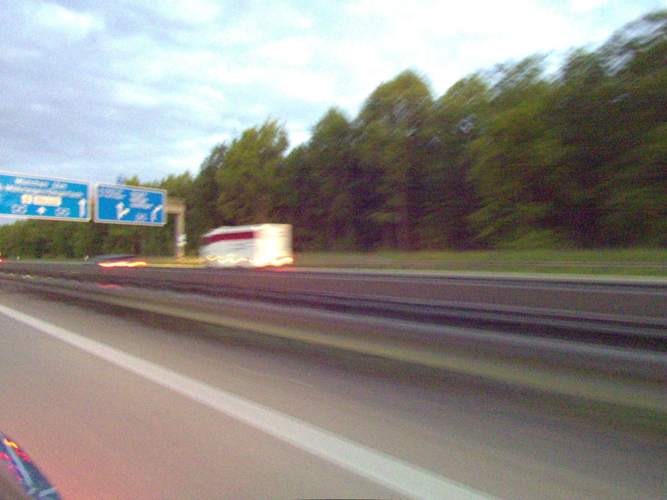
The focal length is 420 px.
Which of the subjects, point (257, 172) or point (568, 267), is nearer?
point (568, 267)

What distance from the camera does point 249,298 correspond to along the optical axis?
8.59m

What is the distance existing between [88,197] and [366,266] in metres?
33.1

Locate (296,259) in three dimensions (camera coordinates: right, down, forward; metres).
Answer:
(-3.20, 0.81, 36.50)

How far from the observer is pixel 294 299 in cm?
778

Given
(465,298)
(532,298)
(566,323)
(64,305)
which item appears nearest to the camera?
(532,298)

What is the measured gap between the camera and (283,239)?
35307 mm

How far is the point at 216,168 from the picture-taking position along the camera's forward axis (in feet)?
225

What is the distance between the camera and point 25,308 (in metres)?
11.9

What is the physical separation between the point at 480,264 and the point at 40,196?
44.4 metres

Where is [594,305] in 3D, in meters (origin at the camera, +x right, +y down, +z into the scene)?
(1.88, 0.39, 2.95)

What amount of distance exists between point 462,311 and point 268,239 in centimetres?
3077

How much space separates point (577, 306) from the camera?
9.99 ft

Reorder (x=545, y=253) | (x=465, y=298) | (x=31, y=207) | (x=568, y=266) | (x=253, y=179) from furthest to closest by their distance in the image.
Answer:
(x=253, y=179) → (x=31, y=207) → (x=545, y=253) → (x=568, y=266) → (x=465, y=298)

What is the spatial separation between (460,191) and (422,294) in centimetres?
5544

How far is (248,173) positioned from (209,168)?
1262 centimetres

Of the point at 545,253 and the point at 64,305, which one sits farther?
the point at 545,253

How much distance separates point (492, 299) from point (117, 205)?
2128 inches

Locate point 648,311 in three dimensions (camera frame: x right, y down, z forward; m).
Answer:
(2.14, 0.41, 2.77)

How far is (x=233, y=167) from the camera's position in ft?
202

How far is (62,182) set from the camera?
4594cm

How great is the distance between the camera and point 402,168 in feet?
152

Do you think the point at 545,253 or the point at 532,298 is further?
the point at 545,253
